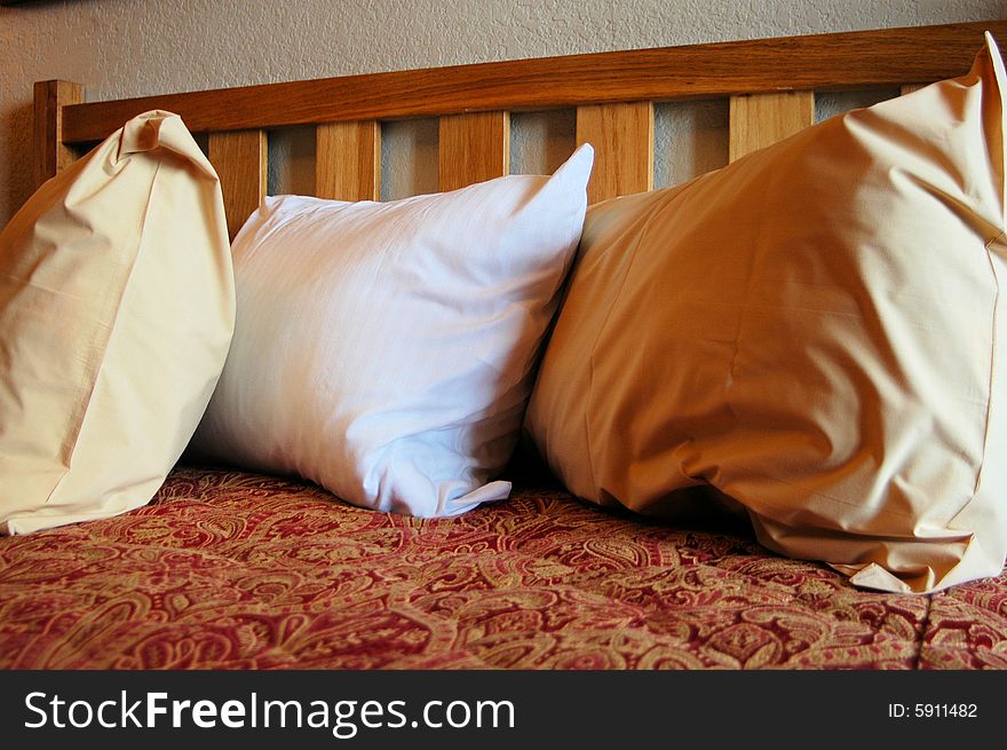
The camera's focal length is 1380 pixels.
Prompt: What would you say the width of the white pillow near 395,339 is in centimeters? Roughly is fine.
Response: 59 centimeters.

